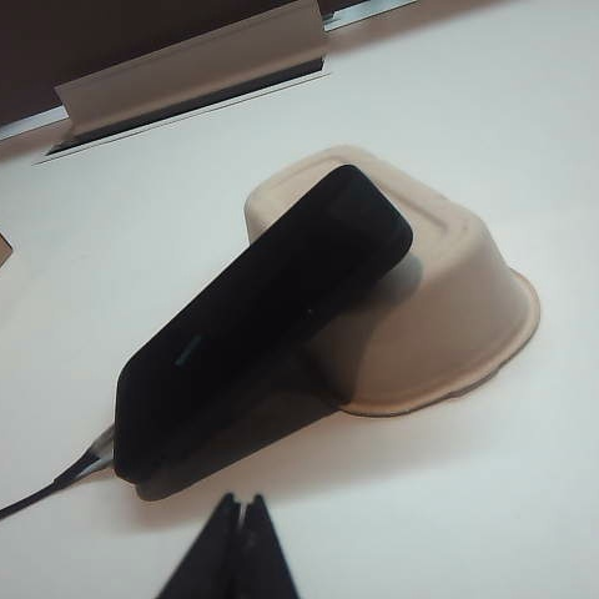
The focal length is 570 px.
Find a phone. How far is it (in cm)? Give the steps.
Position in the image: (184, 387)
Edges: (115, 453), (385, 198)
Span in the image = √((385 - 115)² + (453 - 198)²) = 371 px
Physical span ≈ 16.5 cm
Distance = focal length · physical span / span in the image = 570 · 16.5 / 371 = 25.4 cm
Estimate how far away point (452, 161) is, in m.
0.384
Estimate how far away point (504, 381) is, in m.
0.238
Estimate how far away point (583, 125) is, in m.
0.362
